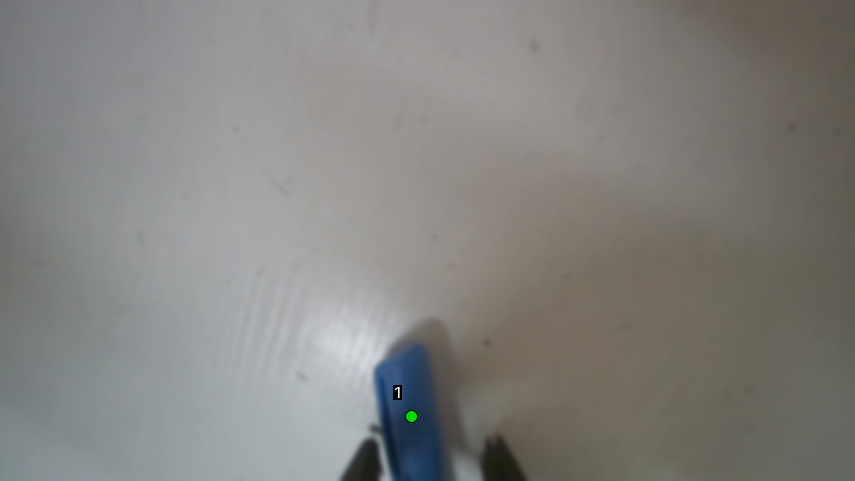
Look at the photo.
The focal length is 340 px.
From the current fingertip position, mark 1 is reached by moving 0.4 cm left, 1.5 cm up and 0.0 cm forward.
